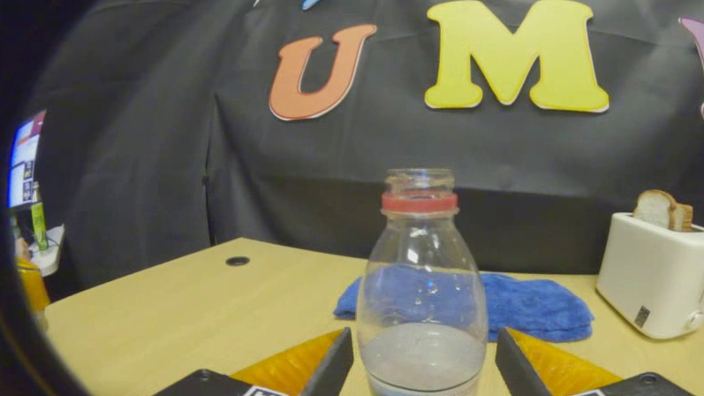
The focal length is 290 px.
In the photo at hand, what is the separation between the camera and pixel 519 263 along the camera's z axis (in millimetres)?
468

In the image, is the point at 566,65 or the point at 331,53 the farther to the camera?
the point at 331,53

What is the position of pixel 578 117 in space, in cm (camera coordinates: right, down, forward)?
(37.8, -17.2, 35.7)

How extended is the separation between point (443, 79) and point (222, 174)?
827 millimetres

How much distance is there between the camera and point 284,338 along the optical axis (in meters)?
0.307

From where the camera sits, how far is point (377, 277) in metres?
0.119

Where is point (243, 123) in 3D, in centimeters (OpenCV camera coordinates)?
(-37.6, -27.6, 87.2)

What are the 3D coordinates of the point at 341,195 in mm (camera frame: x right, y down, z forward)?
(-25, -6, 653)

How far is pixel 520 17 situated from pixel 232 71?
1019 millimetres

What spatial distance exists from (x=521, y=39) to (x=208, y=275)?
82.4 cm

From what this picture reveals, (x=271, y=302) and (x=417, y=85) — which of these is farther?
(x=417, y=85)

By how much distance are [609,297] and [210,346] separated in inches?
23.14

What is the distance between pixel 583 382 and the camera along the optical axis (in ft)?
0.181

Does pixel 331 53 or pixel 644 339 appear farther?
pixel 331 53

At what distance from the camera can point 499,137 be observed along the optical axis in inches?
17.76

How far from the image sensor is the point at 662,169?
0.856 ft

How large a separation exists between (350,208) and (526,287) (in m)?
0.415

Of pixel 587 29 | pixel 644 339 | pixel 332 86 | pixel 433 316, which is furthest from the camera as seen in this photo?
pixel 332 86

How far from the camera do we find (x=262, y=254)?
26.22 inches

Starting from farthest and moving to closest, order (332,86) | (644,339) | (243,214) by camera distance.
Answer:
1. (243,214)
2. (332,86)
3. (644,339)

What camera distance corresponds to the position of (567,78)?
0.358 meters

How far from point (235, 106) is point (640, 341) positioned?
122.1 cm

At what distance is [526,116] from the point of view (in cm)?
41.9
